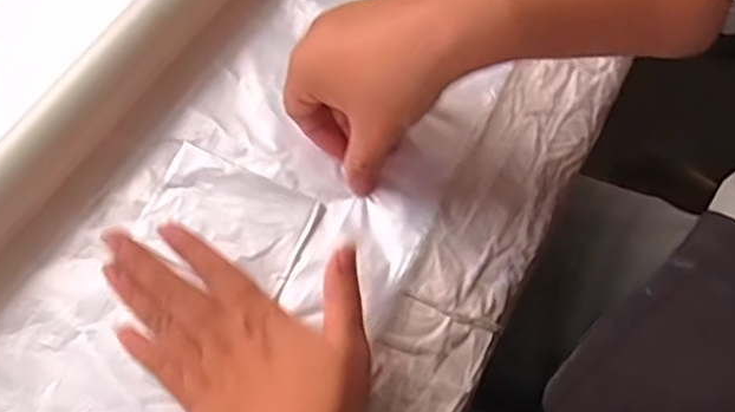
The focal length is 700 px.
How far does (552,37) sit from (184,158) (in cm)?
20.5

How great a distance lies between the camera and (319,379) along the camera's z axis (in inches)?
12.22

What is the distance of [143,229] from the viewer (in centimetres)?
37.7

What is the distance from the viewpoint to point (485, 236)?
1.233 ft

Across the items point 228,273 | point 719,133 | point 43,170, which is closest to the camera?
point 228,273

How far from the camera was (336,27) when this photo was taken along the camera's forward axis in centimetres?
33.3

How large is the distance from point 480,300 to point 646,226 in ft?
0.529

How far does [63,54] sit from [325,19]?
0.177 meters

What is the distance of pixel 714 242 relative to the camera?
0.554 feet

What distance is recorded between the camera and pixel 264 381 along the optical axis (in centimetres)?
31.5

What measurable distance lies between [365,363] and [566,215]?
218 millimetres

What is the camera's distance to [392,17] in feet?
1.007

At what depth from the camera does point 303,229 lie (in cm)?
37.6

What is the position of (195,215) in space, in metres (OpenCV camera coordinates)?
(-0.094, 0.005, 0.378)

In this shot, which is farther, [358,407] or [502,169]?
[502,169]

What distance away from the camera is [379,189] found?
1.263 ft

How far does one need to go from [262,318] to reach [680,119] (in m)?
0.374

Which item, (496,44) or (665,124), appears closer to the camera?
(496,44)

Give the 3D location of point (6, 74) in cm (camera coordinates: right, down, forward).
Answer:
(-21.5, -7.8, 41.2)

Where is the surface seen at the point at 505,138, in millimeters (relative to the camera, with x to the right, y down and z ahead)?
(77, -38, 395)

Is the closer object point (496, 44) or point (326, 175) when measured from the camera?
point (496, 44)

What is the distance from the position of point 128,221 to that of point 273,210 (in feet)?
0.263

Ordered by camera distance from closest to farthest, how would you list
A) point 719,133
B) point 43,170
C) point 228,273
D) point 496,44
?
point 496,44 → point 228,273 → point 43,170 → point 719,133
